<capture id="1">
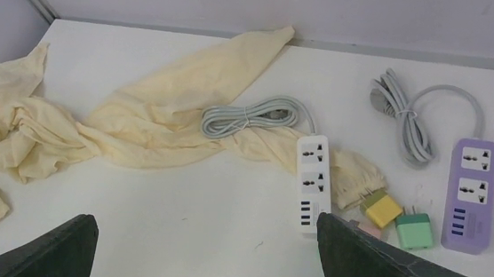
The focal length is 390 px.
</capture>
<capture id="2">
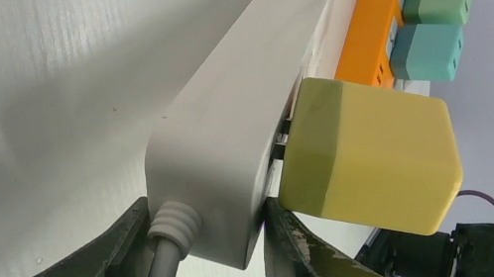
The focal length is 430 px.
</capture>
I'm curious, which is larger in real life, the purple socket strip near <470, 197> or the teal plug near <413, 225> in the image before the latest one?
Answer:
the purple socket strip
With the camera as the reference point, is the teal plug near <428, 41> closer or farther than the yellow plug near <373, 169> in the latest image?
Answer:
farther
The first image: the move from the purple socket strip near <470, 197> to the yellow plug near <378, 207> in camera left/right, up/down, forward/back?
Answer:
10.8 cm left, then 1.5 cm down, then 3.4 cm forward
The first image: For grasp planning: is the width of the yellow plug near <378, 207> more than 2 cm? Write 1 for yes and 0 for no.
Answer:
1
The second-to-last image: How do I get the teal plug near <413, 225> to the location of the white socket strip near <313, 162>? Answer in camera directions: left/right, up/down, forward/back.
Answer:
11.6 cm left, then 8.7 cm up, then 7.1 cm forward
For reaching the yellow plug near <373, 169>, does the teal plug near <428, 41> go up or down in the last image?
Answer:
down
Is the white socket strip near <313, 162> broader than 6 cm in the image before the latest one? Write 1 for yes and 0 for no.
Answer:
0
